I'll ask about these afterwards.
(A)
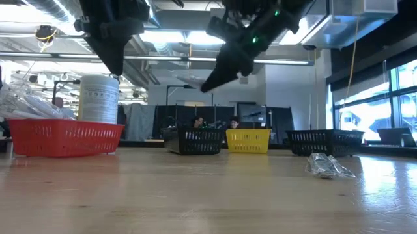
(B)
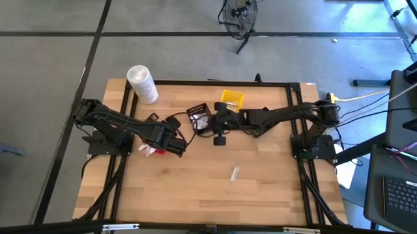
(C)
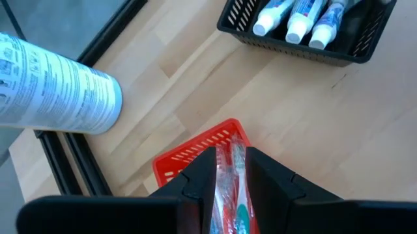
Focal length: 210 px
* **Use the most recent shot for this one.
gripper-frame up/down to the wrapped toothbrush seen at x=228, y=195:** 9.4 cm down
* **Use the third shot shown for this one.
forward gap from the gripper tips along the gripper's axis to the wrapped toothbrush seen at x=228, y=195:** 8.2 cm
